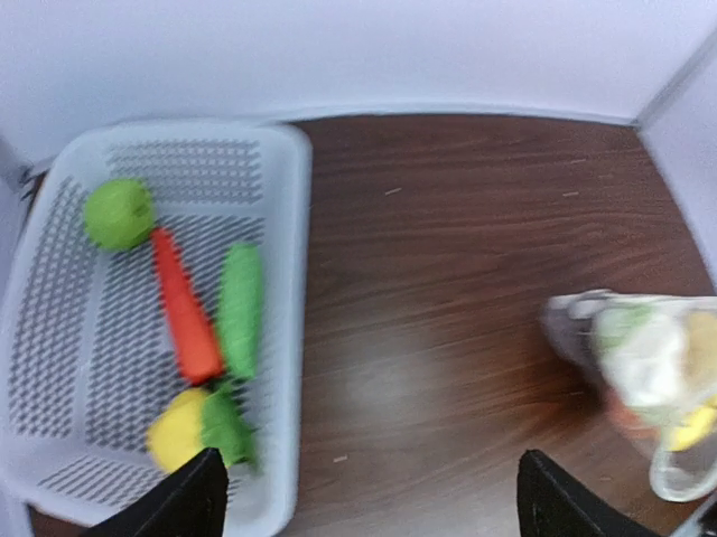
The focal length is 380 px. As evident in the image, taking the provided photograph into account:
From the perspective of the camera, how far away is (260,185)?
1.214 ft

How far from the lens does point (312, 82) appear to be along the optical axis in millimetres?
450

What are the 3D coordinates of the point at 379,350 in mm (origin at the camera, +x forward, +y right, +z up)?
(365, 11, -69)

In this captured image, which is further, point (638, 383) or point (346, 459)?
point (346, 459)

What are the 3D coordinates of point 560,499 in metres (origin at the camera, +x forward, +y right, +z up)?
(0.066, 0.043, -0.049)

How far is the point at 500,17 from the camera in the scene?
15.60 inches

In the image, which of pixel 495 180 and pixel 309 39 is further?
pixel 495 180

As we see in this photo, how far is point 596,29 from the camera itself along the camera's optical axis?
1.371ft

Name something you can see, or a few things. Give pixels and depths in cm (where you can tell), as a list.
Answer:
- white mesh plastic basket (292, 336)
- green apple (119, 214): 30.3 cm

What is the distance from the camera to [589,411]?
37.0 centimetres

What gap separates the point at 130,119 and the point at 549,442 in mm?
656

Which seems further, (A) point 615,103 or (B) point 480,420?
(A) point 615,103

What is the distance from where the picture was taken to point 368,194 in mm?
427

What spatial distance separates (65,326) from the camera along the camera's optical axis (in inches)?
11.09

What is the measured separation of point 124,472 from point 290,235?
24.7 cm

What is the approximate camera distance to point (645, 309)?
0.268 metres

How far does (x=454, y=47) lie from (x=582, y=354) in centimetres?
41.8

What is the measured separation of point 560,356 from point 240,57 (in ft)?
1.706
